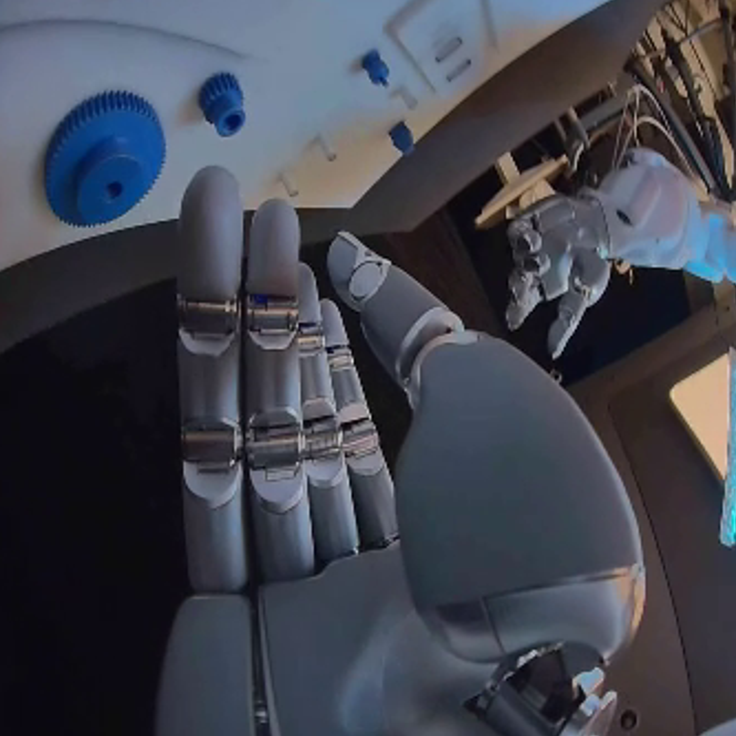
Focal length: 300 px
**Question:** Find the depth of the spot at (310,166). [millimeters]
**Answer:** 245mm.

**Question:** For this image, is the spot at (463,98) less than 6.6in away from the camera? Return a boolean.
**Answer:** False

